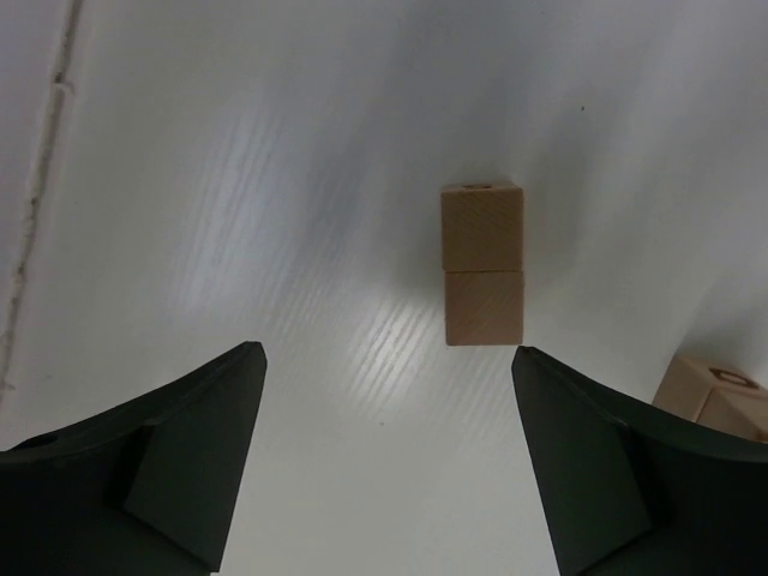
Prompt: In a mirror-image copy of this photo, is the loose tan wooden cube located at (714, 397) to the right or left of the wood block tower located at (483, 263)?
Response: left

Prompt: In the camera image, the loose tan wooden cube located at (714, 397) is absent from which side of the wood block tower located at (483, 263): right or left?
Response: left

